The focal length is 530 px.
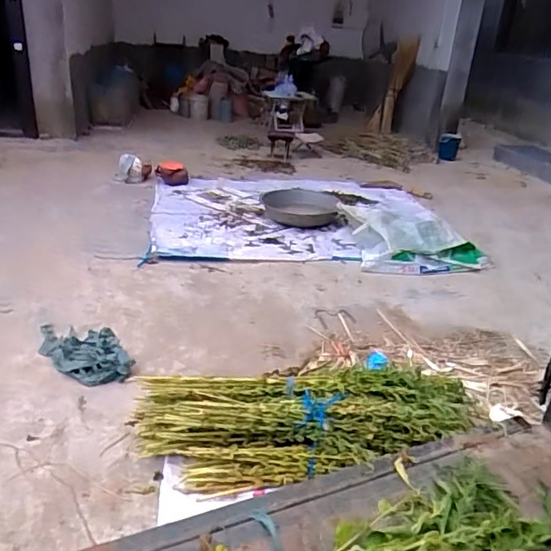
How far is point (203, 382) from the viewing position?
1772 mm

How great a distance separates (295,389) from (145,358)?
73.5 centimetres

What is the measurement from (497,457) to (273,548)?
0.554 meters

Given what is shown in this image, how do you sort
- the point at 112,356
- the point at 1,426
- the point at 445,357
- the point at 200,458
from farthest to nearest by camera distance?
1. the point at 445,357
2. the point at 112,356
3. the point at 1,426
4. the point at 200,458

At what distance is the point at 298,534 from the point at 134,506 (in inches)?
34.03

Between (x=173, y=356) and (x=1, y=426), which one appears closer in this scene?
(x=1, y=426)

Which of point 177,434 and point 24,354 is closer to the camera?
point 177,434

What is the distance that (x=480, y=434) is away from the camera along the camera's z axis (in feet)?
3.967

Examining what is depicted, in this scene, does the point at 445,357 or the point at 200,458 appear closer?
the point at 200,458

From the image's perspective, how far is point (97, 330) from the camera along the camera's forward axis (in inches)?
92.37

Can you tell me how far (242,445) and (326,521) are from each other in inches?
30.64

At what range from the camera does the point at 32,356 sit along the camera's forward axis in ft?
7.173

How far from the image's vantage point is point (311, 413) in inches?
66.82

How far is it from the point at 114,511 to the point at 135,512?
61mm

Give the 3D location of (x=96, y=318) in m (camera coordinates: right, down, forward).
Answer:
(-0.842, 0.201, 2.484)

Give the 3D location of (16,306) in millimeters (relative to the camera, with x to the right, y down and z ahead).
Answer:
(-1316, 156, 2685)

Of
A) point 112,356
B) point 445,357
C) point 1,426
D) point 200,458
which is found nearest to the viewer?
point 200,458

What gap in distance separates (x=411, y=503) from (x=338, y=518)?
147 millimetres

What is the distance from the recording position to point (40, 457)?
5.640 ft

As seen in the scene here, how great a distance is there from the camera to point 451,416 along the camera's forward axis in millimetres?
1837

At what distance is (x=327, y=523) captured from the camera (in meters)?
0.911

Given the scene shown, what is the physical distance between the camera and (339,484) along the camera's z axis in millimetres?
1014

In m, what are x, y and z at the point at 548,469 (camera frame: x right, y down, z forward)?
(0.582, 0.413, 1.129)
